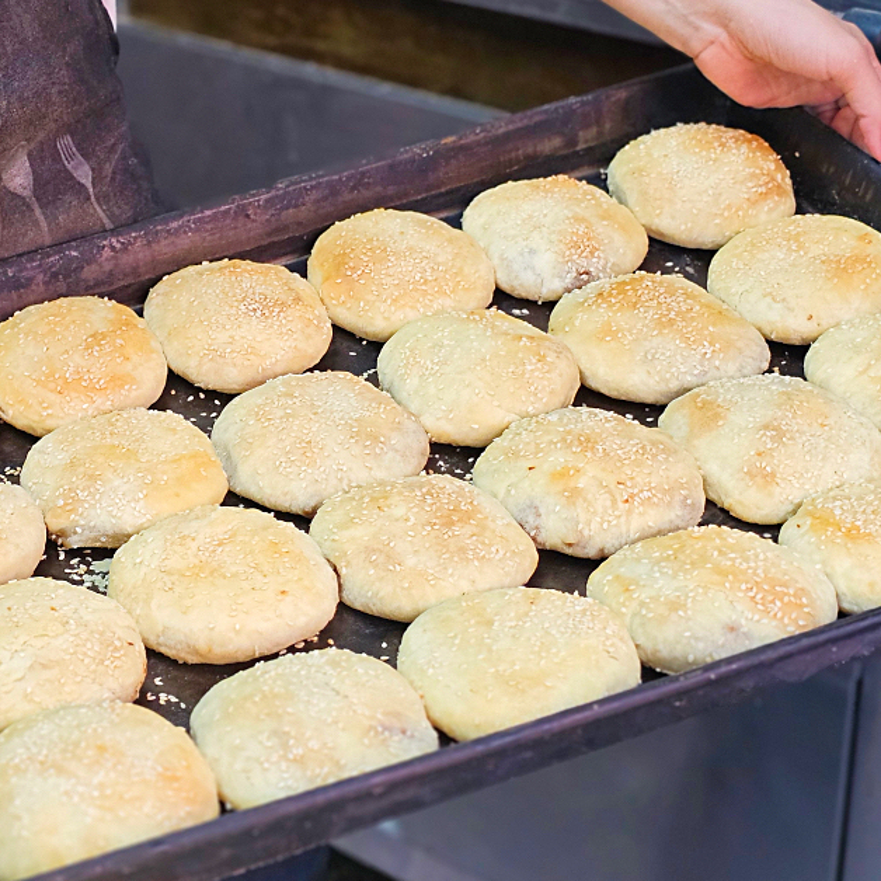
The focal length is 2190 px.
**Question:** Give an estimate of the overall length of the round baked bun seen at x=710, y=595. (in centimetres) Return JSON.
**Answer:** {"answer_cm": 9.8}

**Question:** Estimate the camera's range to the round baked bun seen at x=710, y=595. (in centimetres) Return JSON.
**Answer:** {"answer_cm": 85.7}

